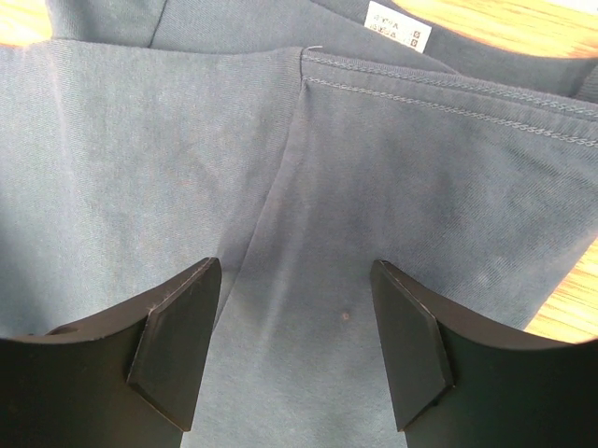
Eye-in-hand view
Input: If the gripper pulled the size label near (402, 28) sideways toward itself, which way would the size label near (402, 28) slide, left or right, from the camera's view?
A) right
B) left
Output: B)
Input: Which gripper side, right or left, should face the size label near (402, 28) for a sideways push, as the camera sees it?
A) left
B) right
Output: B)
